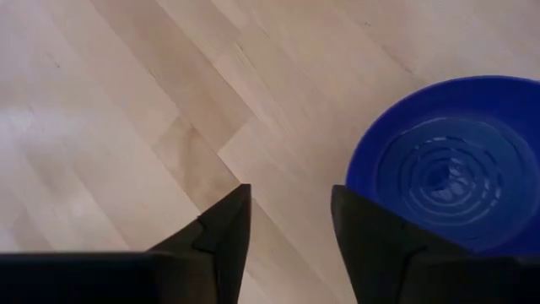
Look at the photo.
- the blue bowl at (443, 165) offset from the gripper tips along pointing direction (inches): 2.6
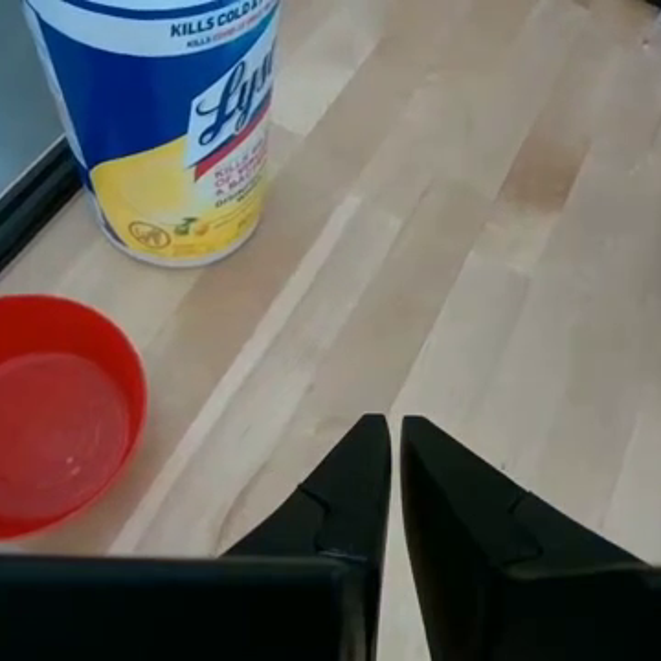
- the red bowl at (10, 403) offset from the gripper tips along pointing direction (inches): 7.5
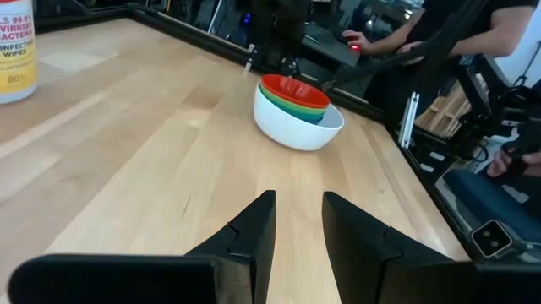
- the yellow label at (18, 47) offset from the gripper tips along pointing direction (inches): 7.3
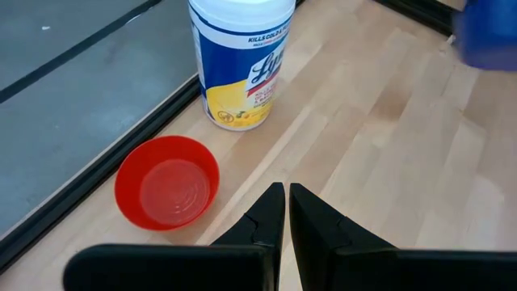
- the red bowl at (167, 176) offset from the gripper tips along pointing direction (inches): 8.8
